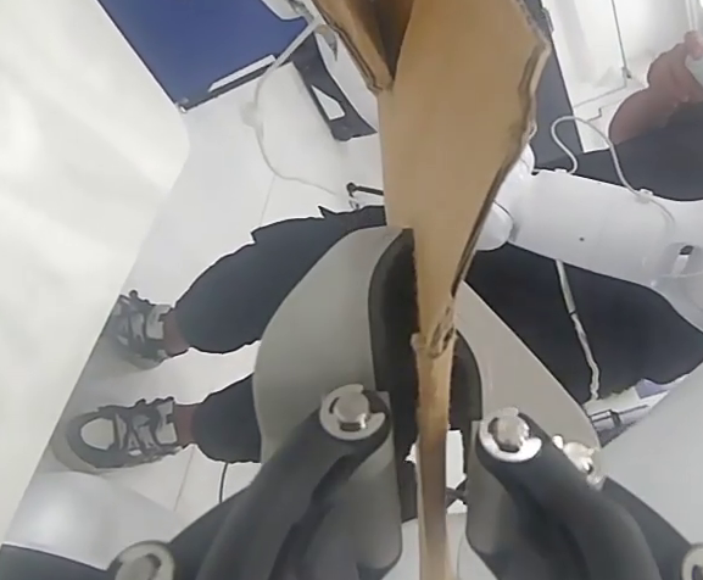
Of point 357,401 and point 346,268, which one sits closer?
point 357,401

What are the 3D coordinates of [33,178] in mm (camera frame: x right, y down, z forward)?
(-237, -84, 465)

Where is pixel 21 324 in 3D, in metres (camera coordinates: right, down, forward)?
(-0.217, 0.023, 0.411)

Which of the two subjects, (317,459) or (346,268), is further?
(346,268)

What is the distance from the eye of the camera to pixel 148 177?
1.965ft

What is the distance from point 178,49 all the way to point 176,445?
0.858m

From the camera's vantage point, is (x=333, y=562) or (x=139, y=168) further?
(x=139, y=168)

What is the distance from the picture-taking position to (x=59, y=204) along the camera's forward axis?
47.9cm

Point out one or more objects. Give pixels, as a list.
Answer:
- sheet (456, 129)

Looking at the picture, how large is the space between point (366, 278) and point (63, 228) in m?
0.421

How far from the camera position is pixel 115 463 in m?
1.261

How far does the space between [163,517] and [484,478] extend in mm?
941

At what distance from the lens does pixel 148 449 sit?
1275 mm

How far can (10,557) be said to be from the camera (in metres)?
0.726

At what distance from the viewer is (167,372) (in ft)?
5.182

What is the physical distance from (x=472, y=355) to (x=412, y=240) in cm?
2.8

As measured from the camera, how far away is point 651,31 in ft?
20.415

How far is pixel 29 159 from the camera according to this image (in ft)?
1.532
